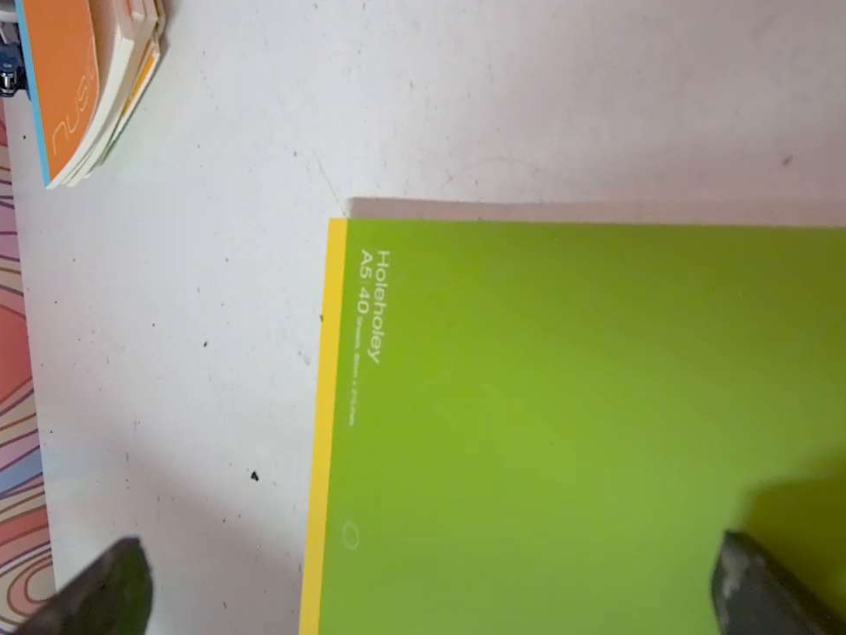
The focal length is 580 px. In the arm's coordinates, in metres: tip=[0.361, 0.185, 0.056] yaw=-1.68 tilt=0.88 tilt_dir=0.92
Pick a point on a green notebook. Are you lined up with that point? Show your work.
Green notebook: at (589, 395)
Going straight down, the gripper lands at: (579, 490)
Gap right in the picture ~ 0.002 m
Gap up in the picture ~ 0.018 m
Picture right, in the arm's axes = (cos(yaw), sin(yaw)) = (cos(-1.68), sin(-1.68)) = (-0.109, -0.994)
Picture up, in the arm's axes = (-sin(yaw), cos(yaw)) = (0.994, -0.109)
Move = gap right * picture right + gap up * picture up = 0.002 * (-0.109, -0.994) + 0.018 * (0.994, -0.109) = (0.018, -0.004) m
New position = tip + move = (0.361, 0.185) + (0.018, -0.004) = (0.379, 0.181) m
Distance to move = sqrt(0.018**2 + (-0.004)**2) = 0.018 m
Lined up (within 0.02 m)? 0.018 < 0.02, so yes
